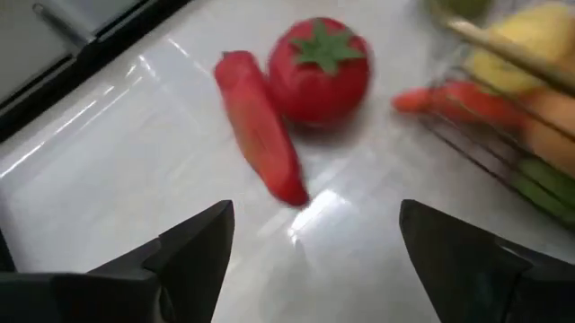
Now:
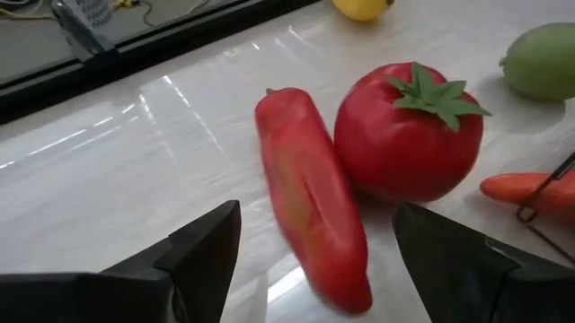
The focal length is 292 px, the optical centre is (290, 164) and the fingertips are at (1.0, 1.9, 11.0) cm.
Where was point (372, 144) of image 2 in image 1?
[289, 91]
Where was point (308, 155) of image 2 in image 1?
[253, 104]
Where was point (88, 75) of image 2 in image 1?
[85, 64]
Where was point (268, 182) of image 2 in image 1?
[232, 127]
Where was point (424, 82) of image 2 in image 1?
[321, 36]
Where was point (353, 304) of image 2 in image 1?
[295, 201]
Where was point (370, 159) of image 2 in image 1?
[290, 101]
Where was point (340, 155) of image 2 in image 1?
[275, 100]
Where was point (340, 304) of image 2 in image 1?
[288, 202]
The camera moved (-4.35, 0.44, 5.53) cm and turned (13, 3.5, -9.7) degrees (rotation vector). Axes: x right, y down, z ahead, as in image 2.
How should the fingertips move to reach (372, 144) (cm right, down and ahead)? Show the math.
In image 1: (289, 91)
Lens distortion: small
Corrected for the turn = (289, 91) rotated by (-13, -3.5, 9.7) degrees = (278, 158)
Parallax in x = 278 - 372 = -94 px
Pixels from centre = 278 - 290 = -12 px
Depth = (focal length × move right - pixels from centre × move ahead) / parallax = (292 × (-4.35) - (-12) × 5.53) / (-94) = (-1270.2 - (-66.36)) / (-94) = -1203.84 / (-94) = 12.8 cm
Right of the camera = (x - centre x) × depth / focal length = (372 - 290) × 12.8 / 292 = 3.6 cm
Down from the camera = (y - centre y) × depth / focal length = (144 - 164) × 12.8 / 292 = -0.9 cm
From the fingertips = (right, down, depth) - fingertips = (3.6, -0.9, 12.8) - (1.0, 1.9, 11.0) = (2.6, -2.8, 1.8) cm
Would the fingertips close on that exact spot? no
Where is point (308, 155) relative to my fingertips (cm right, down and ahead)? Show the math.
In image 1: (253, 104)
Lens distortion: small
Corrected for the turn = (253, 104) rotated by (-13, -3.5, 9.7) degrees = (241, 164)
Parallax in x = 241 - 308 = -67 px
Pixels from centre = 241 - 290 = -49 px
Depth = (focal length × move right - pixels from centre × move ahead) / parallax = (292 × (-4.35) - (-49) × 5.53) / (-67) = (-1270.2 - (-270.97)) / (-67) = -999.23 / (-67) = 14.9 cm
Right of the camera = (x - centre x) × depth / focal length = (308 - 290) × 14.9 / 292 = 0.9 cm
Down from the camera = (y - centre y) × depth / focal length = (155 - 164) × 14.9 / 292 = -0.5 cm
From the fingertips = (right, down, depth) - fingertips = (0.9, -0.5, 14.9) - (1.0, 1.9, 11.0) = (-0.1, -2.4, 3.9) cm
Would the fingertips close on that exact spot? no
